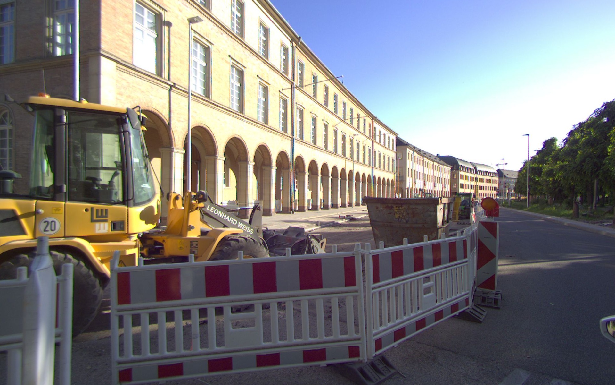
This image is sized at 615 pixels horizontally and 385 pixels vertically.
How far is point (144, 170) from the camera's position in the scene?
4.49 m

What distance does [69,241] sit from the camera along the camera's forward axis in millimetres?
3514

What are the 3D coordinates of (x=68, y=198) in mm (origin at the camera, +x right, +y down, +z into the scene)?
(-2854, 43, 3731)

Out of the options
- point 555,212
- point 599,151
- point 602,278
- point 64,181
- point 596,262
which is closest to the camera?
point 64,181

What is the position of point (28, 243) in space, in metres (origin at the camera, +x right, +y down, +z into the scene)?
(-2.99, 0.50, 3.34)

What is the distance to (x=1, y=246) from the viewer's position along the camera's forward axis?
3.23 metres

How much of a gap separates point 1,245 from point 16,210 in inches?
16.5

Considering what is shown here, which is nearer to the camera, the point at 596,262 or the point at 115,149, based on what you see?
the point at 115,149

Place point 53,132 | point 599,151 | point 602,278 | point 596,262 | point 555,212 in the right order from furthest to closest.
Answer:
point 599,151
point 555,212
point 596,262
point 602,278
point 53,132

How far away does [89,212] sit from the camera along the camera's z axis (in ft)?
12.5

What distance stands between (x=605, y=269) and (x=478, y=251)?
14.0 ft

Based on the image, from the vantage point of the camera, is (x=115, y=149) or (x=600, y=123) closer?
(x=115, y=149)

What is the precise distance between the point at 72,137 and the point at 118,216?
1544 millimetres

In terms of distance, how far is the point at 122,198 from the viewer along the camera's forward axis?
402cm

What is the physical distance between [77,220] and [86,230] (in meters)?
0.15

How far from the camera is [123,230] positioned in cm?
400

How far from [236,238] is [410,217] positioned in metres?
4.72

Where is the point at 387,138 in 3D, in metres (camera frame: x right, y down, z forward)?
(15.00, -10.46, 60.71)

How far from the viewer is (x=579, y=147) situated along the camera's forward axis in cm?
3102

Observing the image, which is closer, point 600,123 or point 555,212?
point 555,212

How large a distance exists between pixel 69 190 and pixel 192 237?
156cm

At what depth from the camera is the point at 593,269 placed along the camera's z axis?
6.84 meters

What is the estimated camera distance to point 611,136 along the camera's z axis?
82.3 ft
